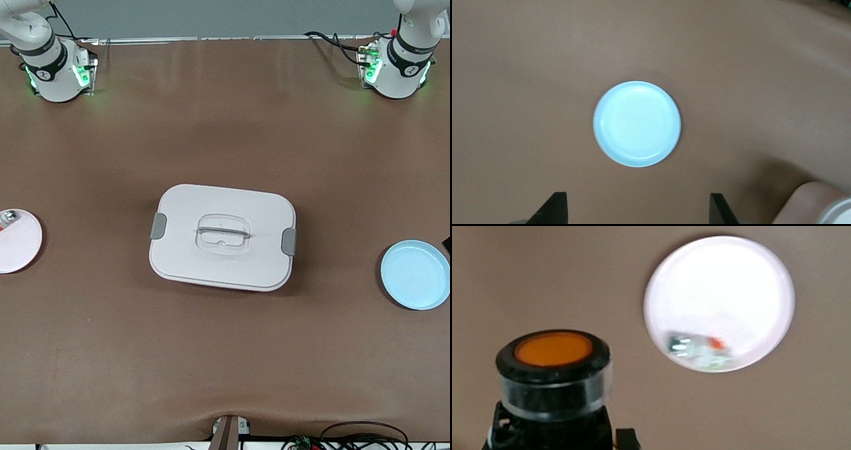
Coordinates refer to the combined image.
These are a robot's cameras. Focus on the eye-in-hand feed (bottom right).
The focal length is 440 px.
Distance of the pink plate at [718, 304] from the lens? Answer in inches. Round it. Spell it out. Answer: Twenty-three inches
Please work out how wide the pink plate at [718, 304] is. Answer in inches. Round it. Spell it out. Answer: Eight inches
